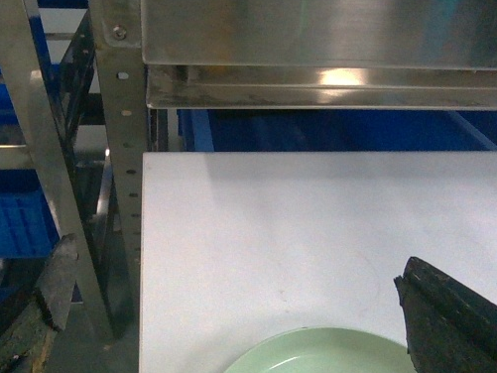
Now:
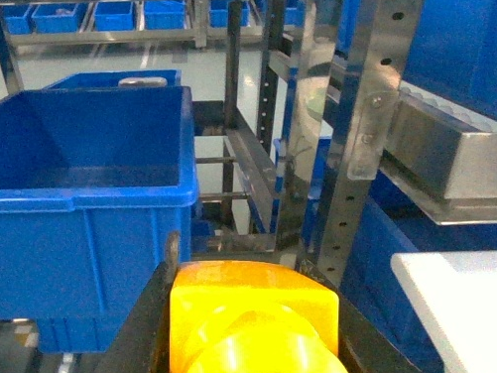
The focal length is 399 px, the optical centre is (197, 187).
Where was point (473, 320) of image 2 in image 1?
[199, 248]
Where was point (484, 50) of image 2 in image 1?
out of view
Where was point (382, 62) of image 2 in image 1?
out of view
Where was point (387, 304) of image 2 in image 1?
hidden
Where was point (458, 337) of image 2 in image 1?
[163, 273]
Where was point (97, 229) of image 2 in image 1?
out of view
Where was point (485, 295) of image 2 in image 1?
[237, 211]
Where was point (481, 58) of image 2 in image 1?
out of view
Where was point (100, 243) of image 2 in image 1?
out of view
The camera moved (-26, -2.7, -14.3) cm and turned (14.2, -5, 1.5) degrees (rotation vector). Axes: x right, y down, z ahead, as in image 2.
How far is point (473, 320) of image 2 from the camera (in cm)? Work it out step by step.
Match in image 1: (199, 248)
Lens distortion: small
Corrected for the turn = (199, 248) rotated by (-14.2, 5, -1.5) degrees = (239, 356)
Parallax in x = 239 - 473 = -234 px
Pixels from centre = 239 - 197 = 42 px
Depth = (focal length * move right - pixels from centre * move ahead) / parallax = (399 * (-26) - 42 * (-14.3)) / (-234) = (-10374 - (-600.6)) / (-234) = -9773.4 / (-234) = 41.8 cm
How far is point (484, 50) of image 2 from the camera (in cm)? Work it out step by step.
Match in image 1: out of view, so can't triangulate
Estimated depth: about 47.1 cm
